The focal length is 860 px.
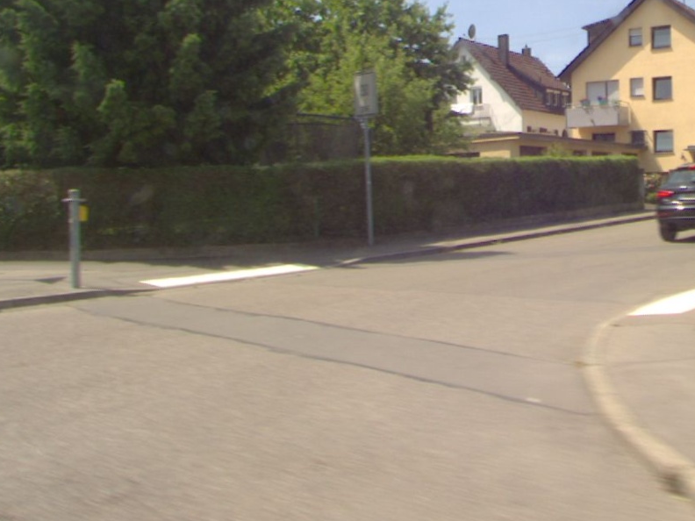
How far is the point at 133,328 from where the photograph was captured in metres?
9.65

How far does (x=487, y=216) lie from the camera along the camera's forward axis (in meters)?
21.6

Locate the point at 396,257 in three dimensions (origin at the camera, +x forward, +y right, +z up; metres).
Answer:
(16.54, 0.94, 0.05)

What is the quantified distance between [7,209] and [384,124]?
30.1 ft

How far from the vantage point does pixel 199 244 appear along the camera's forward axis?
16890mm

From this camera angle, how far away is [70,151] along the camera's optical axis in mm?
17056

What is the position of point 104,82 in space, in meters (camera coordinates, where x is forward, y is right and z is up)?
(16.23, -4.15, 3.04)

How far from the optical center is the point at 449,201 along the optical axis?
20.2 m

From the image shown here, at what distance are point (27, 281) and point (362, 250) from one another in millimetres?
5977

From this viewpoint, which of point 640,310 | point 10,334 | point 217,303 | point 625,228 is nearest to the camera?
point 640,310

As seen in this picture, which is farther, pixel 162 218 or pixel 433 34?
pixel 433 34

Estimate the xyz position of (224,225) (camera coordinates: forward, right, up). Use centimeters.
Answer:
(1687, -218, 64)

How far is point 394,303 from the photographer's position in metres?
10.5

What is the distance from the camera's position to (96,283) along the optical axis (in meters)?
13.1

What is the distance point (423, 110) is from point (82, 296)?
678 inches

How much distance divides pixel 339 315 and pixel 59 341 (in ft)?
8.81

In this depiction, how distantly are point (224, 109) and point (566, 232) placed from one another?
9219 millimetres

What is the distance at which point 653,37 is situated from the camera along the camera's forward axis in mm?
42942

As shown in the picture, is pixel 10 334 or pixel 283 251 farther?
pixel 283 251

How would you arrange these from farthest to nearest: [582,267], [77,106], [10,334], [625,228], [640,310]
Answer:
[625,228] → [77,106] → [582,267] → [10,334] → [640,310]

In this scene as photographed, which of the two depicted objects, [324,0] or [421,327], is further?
[324,0]

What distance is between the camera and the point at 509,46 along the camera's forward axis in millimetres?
56674

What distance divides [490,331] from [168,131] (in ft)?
33.8
